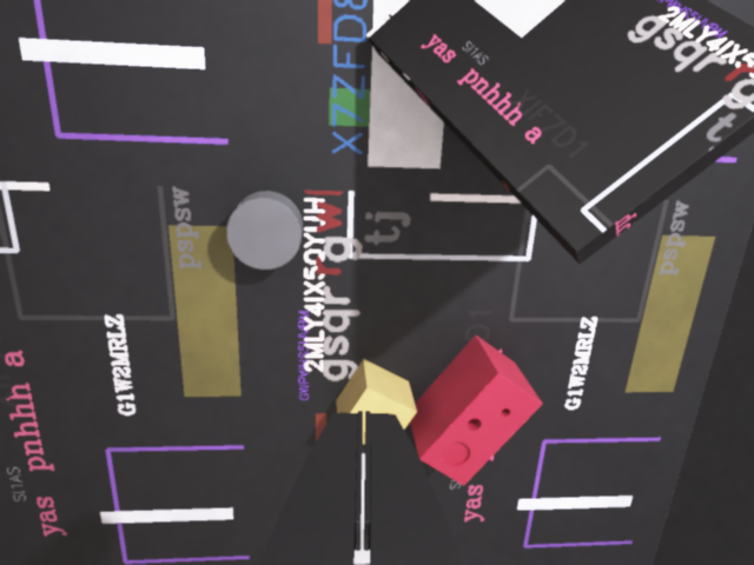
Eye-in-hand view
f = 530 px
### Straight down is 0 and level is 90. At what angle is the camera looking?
21°.

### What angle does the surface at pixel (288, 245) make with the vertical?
90°.

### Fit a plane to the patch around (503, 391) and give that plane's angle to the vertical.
90°.

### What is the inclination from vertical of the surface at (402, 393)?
0°.

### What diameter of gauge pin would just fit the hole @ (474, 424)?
0.4 inches.

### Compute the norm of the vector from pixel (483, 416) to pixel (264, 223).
7.5 inches.

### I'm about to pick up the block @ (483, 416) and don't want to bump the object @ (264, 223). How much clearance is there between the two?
5.8 inches.

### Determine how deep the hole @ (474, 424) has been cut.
0.4 inches.

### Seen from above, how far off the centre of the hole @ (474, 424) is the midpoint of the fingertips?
5.8 inches.

